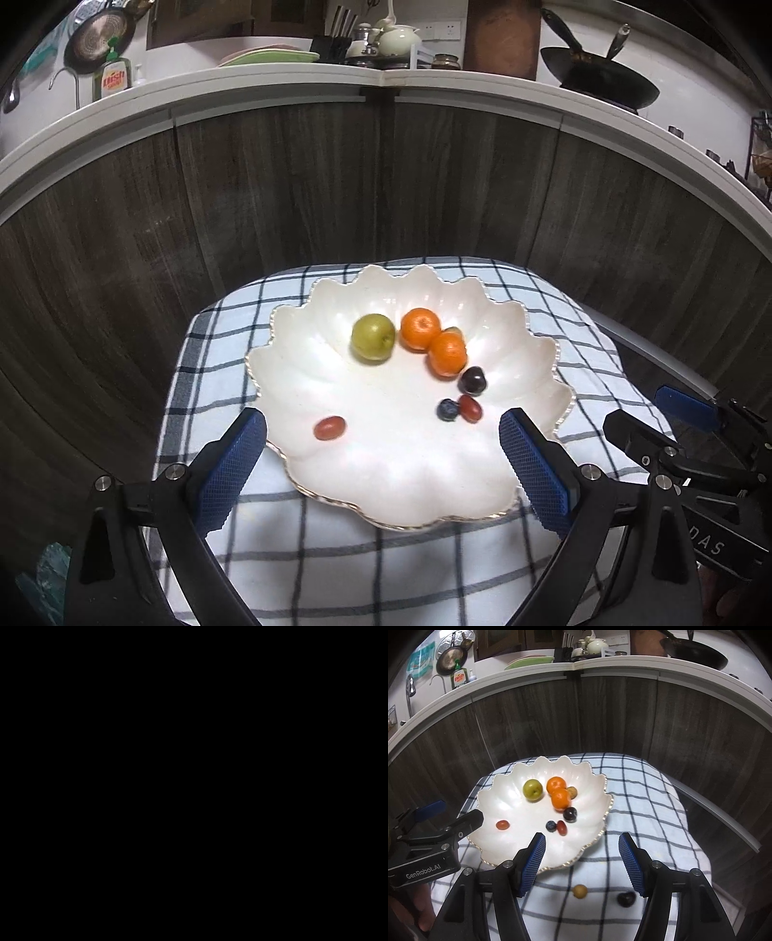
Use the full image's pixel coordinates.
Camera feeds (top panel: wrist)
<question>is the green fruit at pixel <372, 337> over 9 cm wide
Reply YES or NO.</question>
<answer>NO</answer>
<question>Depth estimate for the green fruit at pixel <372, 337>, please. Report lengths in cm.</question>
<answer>Its depth is about 29.5 cm.</answer>
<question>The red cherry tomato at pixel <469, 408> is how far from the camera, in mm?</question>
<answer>Its depth is about 260 mm.</answer>
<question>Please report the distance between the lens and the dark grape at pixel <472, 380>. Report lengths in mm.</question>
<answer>The camera is 278 mm from the dark grape at pixel <472, 380>.</answer>
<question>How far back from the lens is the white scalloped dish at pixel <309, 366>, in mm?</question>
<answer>The white scalloped dish at pixel <309, 366> sits about 293 mm away.</answer>
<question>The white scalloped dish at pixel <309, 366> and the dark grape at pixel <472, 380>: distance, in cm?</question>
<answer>I'd say 16.3 cm.</answer>
